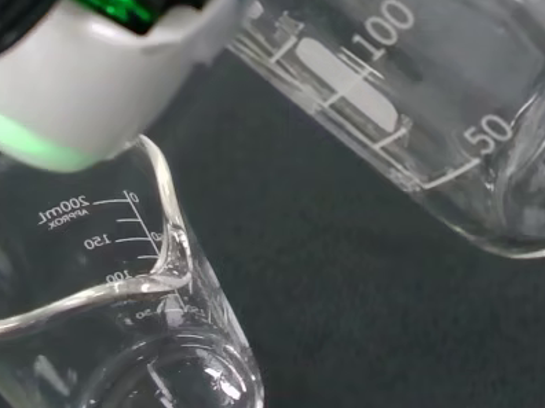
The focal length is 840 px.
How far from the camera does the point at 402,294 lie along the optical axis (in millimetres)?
282

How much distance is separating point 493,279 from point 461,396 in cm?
4.4

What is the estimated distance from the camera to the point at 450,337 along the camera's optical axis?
0.873 feet

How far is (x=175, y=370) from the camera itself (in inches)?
10.87

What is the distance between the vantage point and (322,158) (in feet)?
1.11

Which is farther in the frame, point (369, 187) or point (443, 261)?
point (369, 187)

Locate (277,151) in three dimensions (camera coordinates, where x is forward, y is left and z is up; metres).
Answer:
(0.347, -0.002, 0.022)

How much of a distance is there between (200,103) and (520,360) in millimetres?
193

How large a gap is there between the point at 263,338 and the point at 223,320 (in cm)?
2.7

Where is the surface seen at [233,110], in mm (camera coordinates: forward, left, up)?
(374, 18, 42)

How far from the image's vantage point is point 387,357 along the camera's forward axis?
0.27 metres

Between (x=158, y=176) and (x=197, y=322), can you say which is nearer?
(x=158, y=176)

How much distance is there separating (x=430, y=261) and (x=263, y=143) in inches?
3.87

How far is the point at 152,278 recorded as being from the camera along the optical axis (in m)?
0.19

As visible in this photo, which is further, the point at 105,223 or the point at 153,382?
the point at 153,382

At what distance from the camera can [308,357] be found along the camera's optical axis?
0.27 m

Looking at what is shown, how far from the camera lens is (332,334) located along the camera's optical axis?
27.8 centimetres
